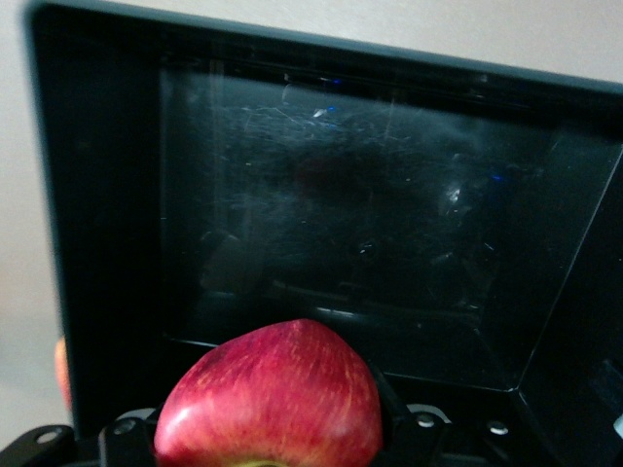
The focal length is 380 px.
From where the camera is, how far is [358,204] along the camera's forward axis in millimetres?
259

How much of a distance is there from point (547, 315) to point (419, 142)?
0.554 ft

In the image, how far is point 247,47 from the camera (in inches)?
6.56

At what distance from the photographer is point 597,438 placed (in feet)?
0.765

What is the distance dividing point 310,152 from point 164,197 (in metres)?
0.108

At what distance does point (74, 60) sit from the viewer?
167mm

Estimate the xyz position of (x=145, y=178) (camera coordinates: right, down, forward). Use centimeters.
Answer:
(-10.8, -3.8, 24.1)

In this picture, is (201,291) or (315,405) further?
(201,291)

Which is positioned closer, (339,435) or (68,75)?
(339,435)

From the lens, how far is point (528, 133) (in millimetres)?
235

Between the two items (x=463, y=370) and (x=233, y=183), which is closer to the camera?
(x=233, y=183)

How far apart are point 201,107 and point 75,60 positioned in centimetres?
8.1

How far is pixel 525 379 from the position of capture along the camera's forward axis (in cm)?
30.5

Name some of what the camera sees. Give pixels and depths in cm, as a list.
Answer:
- box floor (369, 224): 26.4 cm
- red apple (274, 395): 9.5 cm

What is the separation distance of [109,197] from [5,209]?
13.9cm

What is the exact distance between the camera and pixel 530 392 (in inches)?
11.69

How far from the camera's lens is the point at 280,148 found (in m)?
0.247

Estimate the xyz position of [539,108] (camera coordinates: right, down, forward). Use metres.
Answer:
(0.134, -0.077, 0.222)
